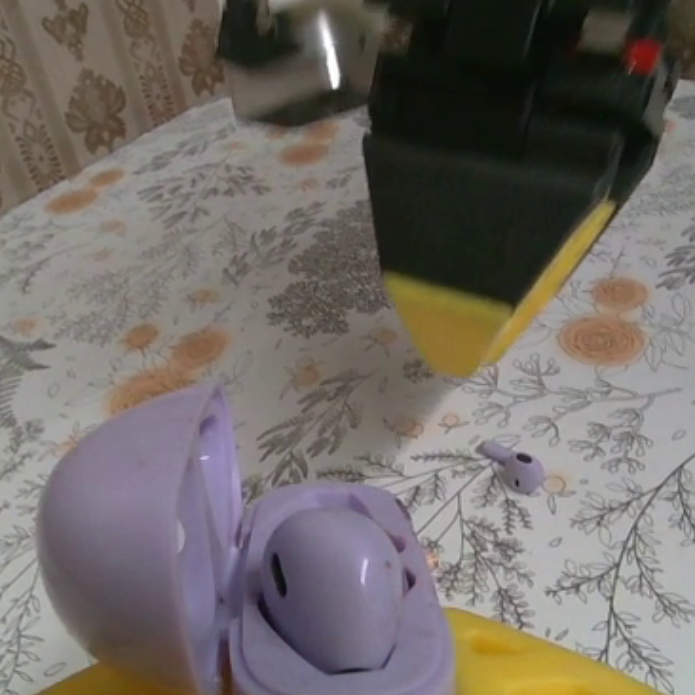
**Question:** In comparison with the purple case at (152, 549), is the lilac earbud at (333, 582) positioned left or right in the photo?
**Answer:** Right

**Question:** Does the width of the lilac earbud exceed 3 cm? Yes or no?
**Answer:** No

